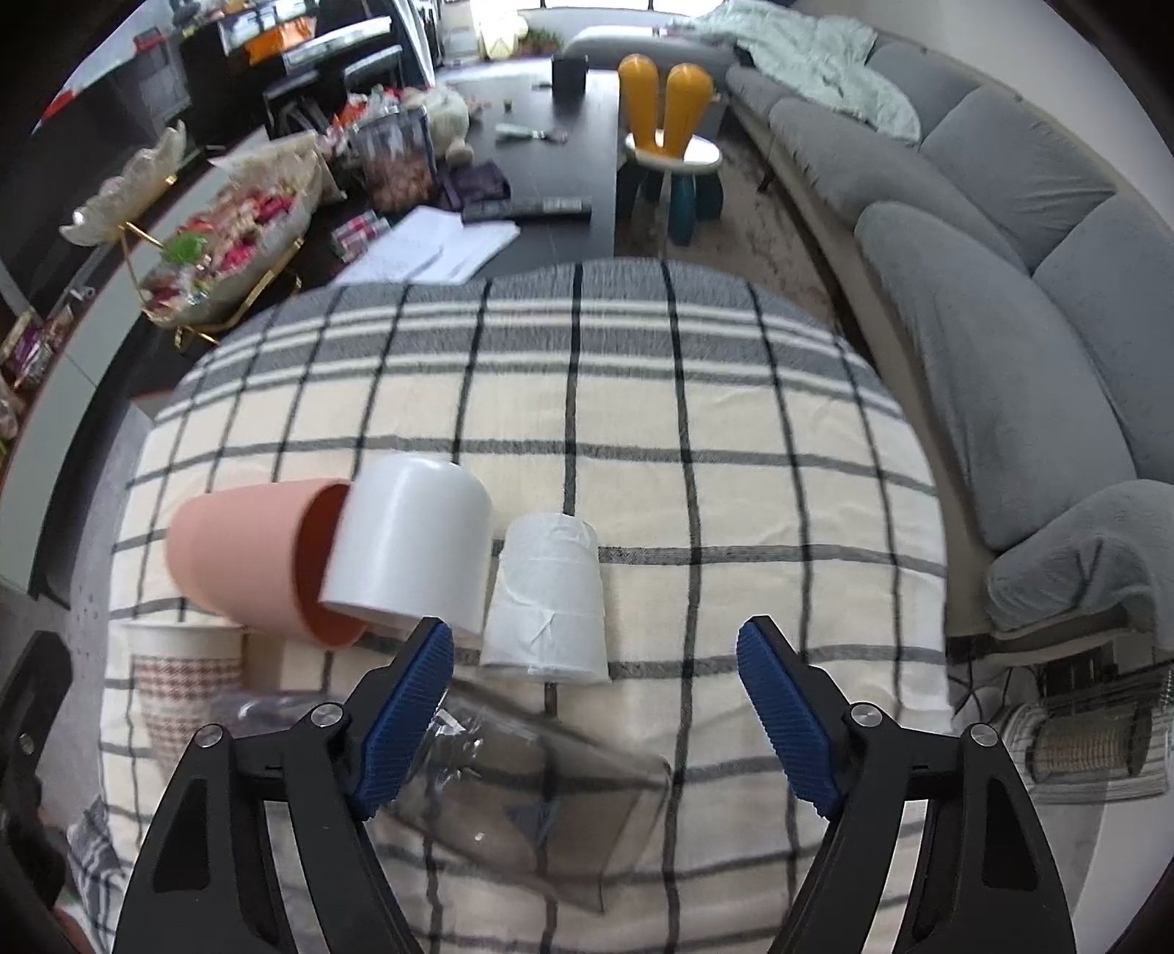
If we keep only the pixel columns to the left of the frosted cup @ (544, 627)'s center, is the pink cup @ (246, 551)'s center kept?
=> Yes
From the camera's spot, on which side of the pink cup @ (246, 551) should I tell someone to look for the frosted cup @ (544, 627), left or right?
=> Right
